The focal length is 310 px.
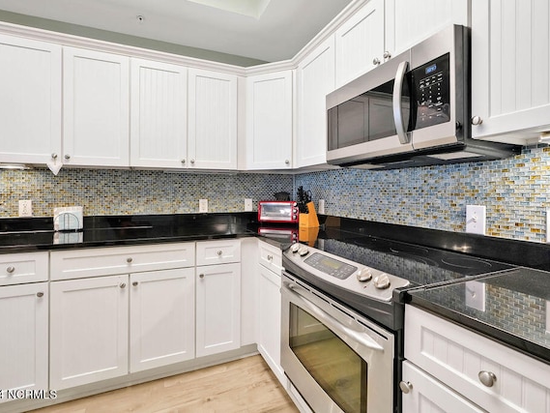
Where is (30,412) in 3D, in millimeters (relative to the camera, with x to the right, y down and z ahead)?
(-1339, 1127, 1691)

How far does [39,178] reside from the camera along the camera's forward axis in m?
2.15

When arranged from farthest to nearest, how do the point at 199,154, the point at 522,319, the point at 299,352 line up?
the point at 199,154 > the point at 299,352 > the point at 522,319

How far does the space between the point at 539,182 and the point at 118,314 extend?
7.13 feet

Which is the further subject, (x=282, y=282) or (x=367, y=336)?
(x=282, y=282)

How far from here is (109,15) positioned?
2199 mm

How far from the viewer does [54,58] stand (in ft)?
6.39

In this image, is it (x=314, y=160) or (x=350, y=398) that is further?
(x=314, y=160)

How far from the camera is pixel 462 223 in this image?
144 cm

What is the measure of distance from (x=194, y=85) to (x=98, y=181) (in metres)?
1.02

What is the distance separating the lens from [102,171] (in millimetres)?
2328

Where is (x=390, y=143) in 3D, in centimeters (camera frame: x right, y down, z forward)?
(50, -27, 132)

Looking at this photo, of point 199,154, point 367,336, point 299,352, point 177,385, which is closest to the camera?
point 367,336

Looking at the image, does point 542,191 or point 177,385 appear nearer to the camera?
point 542,191

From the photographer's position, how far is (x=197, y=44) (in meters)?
2.63

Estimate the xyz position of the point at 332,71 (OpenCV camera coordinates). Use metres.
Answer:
(0.35, -0.82, 1.87)

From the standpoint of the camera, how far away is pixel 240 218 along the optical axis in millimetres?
2770

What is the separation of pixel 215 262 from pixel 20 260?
104 cm

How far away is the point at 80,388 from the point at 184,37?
2.55m

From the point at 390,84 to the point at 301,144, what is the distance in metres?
1.00

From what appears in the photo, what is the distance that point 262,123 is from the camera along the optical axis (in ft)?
8.02

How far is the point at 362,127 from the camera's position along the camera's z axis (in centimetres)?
151

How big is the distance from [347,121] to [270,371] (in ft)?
5.46
